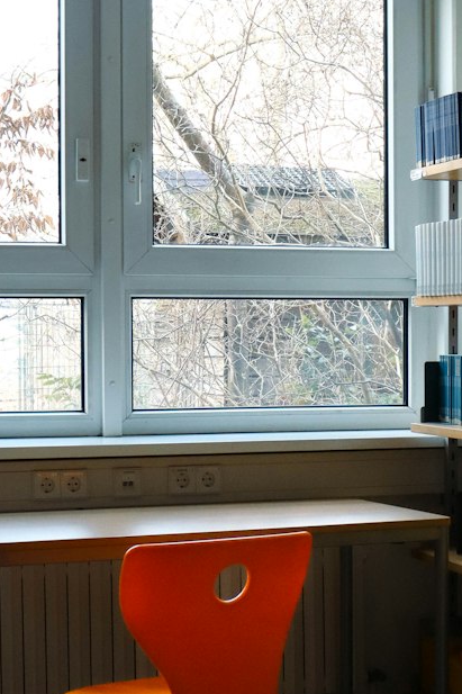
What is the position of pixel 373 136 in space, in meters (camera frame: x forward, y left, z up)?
(4.92, -0.48, 0.70)

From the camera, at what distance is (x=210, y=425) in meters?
4.71

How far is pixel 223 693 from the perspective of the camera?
3125 mm

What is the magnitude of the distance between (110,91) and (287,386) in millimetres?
1077

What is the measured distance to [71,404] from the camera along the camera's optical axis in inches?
183

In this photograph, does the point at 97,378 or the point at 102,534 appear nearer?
the point at 102,534

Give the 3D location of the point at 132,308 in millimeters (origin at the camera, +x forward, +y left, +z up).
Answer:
(4668, 306, 118)

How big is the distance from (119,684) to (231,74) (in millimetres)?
2105

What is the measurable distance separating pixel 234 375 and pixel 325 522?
1076 mm

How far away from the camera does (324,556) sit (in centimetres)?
457

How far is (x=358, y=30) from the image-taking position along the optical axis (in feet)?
16.1

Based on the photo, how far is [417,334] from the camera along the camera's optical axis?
492 centimetres

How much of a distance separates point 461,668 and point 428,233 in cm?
128

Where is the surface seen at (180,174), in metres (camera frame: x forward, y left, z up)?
(4.71, 0.16, 0.54)

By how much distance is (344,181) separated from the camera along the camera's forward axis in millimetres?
4882

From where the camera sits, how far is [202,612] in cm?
307

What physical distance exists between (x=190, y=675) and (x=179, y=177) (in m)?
2.04

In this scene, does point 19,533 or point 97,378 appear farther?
point 97,378

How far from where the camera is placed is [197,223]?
4725 mm

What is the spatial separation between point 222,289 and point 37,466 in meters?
0.85
